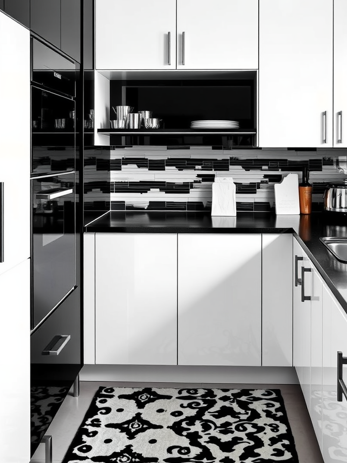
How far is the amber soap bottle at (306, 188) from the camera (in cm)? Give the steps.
Edges: (305, 167), (305, 215)
Real span ≈ 30.9 cm
Span in the image = 215 - 167 = 48 px
Focal length ≈ 510 px
Depth = focal length * real span / span in the image = 510 * 30.9 / 48 = 328.3 cm
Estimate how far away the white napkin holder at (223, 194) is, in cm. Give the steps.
Edges: (223, 177), (223, 216)
Real span ≈ 24.6 cm
Span in the image = 216 - 177 = 39 px
Depth = focal length * real span / span in the image = 510 * 24.6 / 39 = 321.7 cm
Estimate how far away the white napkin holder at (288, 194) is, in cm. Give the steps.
Edges: (290, 173), (292, 215)
Real span ≈ 26.8 cm
Span in the image = sqrt((292 - 290)^2 + (215 - 173)^2) = 42 px
Depth = focal length * real span / span in the image = 510 * 26.8 / 42 = 325.4 cm
